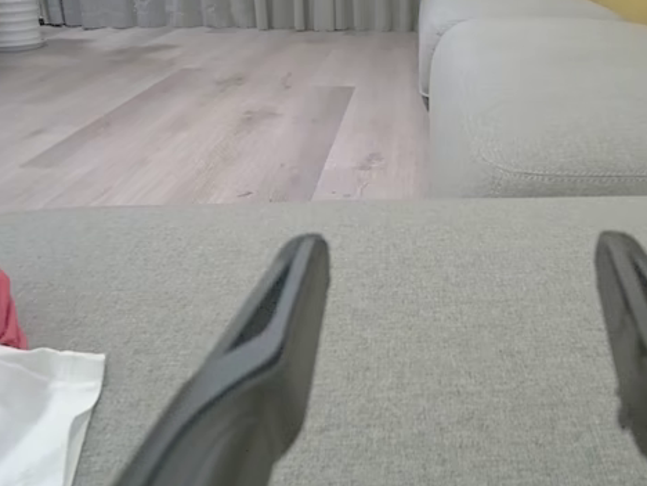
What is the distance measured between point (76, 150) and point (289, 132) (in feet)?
1.799

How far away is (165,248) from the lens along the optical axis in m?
0.448

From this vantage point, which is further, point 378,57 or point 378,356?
point 378,57

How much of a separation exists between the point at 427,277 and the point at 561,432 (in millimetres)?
134

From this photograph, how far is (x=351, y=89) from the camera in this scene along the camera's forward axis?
8.010 ft

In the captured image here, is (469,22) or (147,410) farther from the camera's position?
(469,22)

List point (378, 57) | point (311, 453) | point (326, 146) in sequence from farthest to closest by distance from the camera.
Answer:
point (378, 57)
point (326, 146)
point (311, 453)

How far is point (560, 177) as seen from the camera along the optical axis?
660 mm

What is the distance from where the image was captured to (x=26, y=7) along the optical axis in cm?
314.3

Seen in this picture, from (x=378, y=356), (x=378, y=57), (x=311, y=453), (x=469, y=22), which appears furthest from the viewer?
(x=378, y=57)

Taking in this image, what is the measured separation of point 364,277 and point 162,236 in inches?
6.02

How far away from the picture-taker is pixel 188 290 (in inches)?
15.27

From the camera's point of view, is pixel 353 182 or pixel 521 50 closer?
pixel 521 50

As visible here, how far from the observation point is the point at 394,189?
1.572 metres

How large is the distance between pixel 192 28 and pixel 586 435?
3725 mm

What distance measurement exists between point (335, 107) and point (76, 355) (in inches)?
77.85

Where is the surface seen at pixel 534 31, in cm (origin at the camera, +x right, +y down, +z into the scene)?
(42.3, -43.1, 130.2)

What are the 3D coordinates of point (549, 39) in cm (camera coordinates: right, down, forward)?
(41.8, -38.1, 119.5)

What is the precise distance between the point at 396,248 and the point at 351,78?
228.9 cm

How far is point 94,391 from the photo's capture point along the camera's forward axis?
0.309 meters

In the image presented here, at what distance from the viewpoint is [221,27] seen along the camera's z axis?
3.779 metres

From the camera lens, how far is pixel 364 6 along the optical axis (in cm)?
364.0

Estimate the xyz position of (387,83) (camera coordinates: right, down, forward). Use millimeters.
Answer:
(240, -598, 2516)
